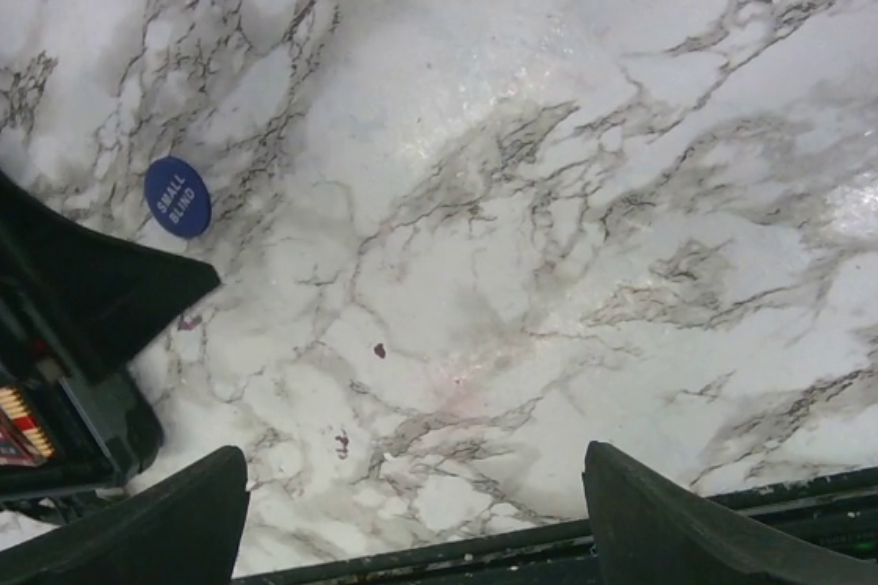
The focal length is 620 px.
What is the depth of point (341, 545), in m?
0.462
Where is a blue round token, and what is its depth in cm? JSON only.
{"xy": [177, 198], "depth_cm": 36.6}
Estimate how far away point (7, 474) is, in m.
0.528
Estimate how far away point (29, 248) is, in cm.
23.0
